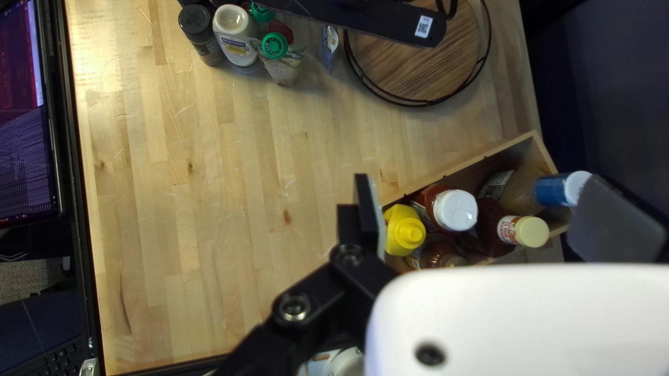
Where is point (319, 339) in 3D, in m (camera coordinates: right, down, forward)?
(-0.002, 0.047, 0.109)

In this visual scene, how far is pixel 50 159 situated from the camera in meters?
0.555

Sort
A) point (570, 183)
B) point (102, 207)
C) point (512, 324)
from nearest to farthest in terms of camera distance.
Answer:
point (512, 324) < point (570, 183) < point (102, 207)

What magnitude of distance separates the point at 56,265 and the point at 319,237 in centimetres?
135.6

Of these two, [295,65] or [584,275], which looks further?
[295,65]

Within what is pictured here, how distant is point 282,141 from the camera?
0.602m

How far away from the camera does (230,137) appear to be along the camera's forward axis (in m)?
0.595

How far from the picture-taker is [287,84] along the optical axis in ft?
1.978

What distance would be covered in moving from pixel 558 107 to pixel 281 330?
35.43 inches

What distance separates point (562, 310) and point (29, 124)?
0.726 meters

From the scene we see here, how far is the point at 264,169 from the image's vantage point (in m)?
0.597

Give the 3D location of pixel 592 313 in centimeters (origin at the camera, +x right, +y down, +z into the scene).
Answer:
(5.5, 2.7, 7.5)

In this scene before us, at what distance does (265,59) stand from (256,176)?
0.187m

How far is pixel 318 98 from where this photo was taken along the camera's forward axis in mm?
611

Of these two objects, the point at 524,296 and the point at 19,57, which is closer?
the point at 524,296

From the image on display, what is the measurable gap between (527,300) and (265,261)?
0.537 metres

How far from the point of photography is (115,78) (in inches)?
23.05

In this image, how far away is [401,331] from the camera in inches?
3.05

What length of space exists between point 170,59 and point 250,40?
0.183 metres

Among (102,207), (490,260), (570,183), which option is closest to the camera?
(570,183)

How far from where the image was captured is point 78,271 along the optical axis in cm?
56.5

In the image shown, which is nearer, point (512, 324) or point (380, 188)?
point (512, 324)

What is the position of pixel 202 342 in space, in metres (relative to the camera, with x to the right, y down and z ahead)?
(-0.194, 0.251, 0.572)
